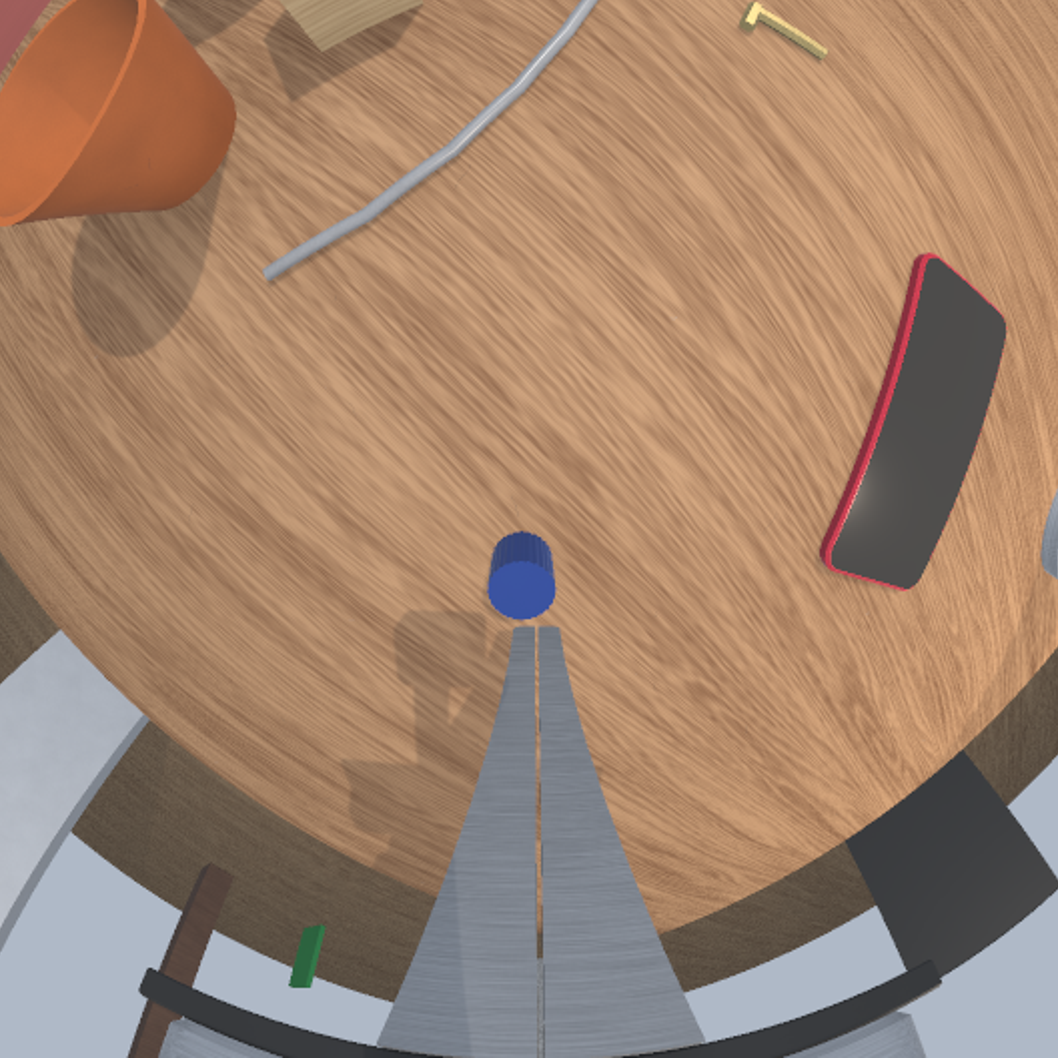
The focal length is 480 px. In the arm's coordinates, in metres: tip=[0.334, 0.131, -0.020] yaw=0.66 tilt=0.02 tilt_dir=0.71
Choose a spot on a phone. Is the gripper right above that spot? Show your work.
Phone: pixel (918, 429)
Where the gripper would land: (535, 605)
Gap right in the image ~ 0.170 m
Gap up in the image ~ 0.066 m
Image right, in the arm's axes = (cos(yaw), sin(yaw)) = (cos(0.66), sin(0.66)) = (0.790, 0.613)
Image up, in the arm's axes = (-sin(yaw), cos(yaw)) = (-0.613, 0.790)
Move = gap right * image right + gap up * image up = 0.170 * (0.790, 0.613) + 0.066 * (-0.613, 0.790) = (0.094, 0.156) m
Goal = tip + move = (0.334, 0.131) + (0.094, 0.156) = (0.428, 0.287) m
Length of the move = sqrt(0.094**2 + 0.156**2) = 0.182 m
Lined up (within 0.02 m)? 0.182 >= 0.02, so no
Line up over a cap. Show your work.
Cap: pixel (521, 576)
Where the gripper would land: (535, 605)
Gap right in the image ~ -0.004 m
Gap up in the image ~ 0.012 m
Image right, in the arm's axes = (cos(yaw), sin(yaw)) = (cos(0.66), sin(0.66)) = (0.790, 0.613)
Image up, in the arm's axes = (-sin(yaw), cos(yaw)) = (-0.613, 0.790)
Move = gap right * image right + gap up * image up = -0.004 * (0.790, 0.613) + 0.012 * (-0.613, 0.790) = (-0.011, 0.007) m
Goal = tip + move = (0.334, 0.131) + (-0.011, 0.007) = (0.323, 0.138) m
Length of the move = sqrt((-0.011)**2 + 0.007**2) = 0.013 m
Lined up before the move (within 0.02 m)? 0.013 < 0.02, so yes
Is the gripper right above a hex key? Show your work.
Hex key: pixel (752, 23)
Where the gripper would land: (535, 605)
Gap right in the image ~ 0.088 m
Gap up in the image ~ 0.234 m
Image right, in the arm's axes = (cos(yaw), sin(yaw)) = (cos(0.66), sin(0.66)) = (0.790, 0.613)
Image up, in the arm's axes = (-sin(yaw), cos(yaw)) = (-0.613, 0.790)
Move = gap right * image right + gap up * image up = 0.088 * (0.790, 0.613) + 0.234 * (-0.613, 0.790) = (-0.074, 0.239) m
Goal = tip + move = (0.334, 0.131) + (-0.074, 0.239) = (0.260, 0.370) m
Length of the move = sqrt((-0.074)**2 + 0.239**2) = 0.250 m
Lined up (within 0.02 m)? 0.250 >= 0.02, so no
